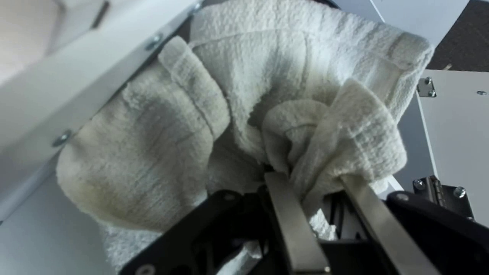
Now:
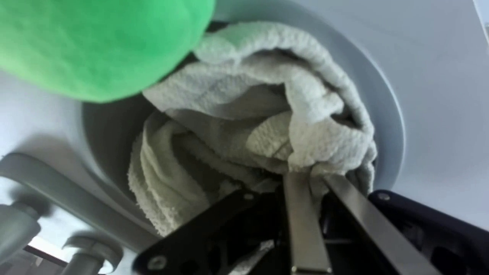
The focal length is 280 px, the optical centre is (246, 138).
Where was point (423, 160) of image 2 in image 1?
out of view
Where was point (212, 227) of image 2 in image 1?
on the gripper
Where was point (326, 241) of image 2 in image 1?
on the gripper
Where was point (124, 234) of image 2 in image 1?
out of view
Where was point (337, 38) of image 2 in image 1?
out of view
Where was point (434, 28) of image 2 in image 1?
out of view
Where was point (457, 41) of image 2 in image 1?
out of view
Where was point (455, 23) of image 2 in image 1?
out of view
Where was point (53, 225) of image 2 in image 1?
out of view
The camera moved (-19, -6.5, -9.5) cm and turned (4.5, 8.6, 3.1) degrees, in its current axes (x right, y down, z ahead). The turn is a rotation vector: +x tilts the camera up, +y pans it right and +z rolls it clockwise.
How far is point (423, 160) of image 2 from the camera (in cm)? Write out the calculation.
Match in image 1: out of view, so can't triangulate
Estimated depth ≈ 12.0 cm
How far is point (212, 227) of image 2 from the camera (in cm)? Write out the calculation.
Match in image 1: it moves with the camera, so can't triangulate
Estimated depth ≈ 9.7 cm
